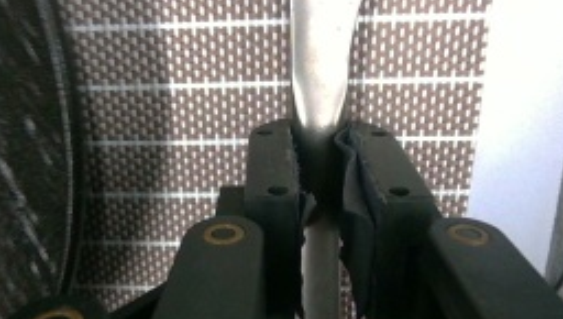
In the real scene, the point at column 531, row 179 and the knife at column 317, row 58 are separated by six centimetres, point to point.
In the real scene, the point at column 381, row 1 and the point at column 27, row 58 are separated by seven centimetres, point to point.
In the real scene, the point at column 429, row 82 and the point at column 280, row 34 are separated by four centimetres, point to point.
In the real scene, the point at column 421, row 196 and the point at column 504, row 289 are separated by two centimetres, point to point.
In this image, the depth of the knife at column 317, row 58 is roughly nine centimetres.
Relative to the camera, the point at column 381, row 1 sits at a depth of ten centimetres.
